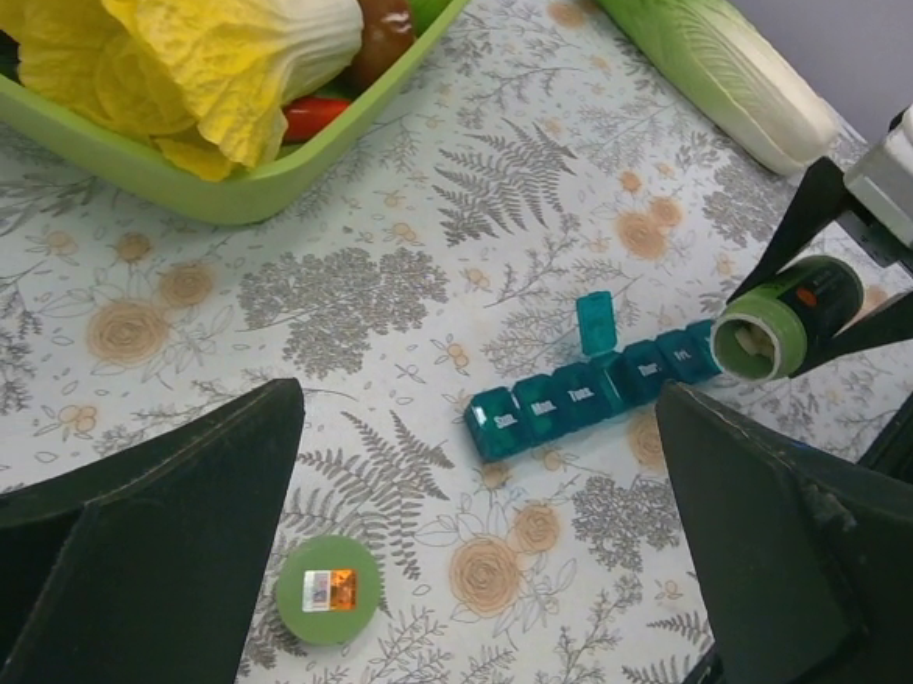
### Along the gripper's pointing direction, would the green pill bottle seen at (764, 338) lie beyond a 21 centimetres advance? Answer yes or no.
No

### Looking at the gripper, is the green pill bottle seen at (764, 338) off to its left or its right? Answer in a sentence.
Aligning the TCP with the green pill bottle seen at (764, 338) requires a shift to the right.

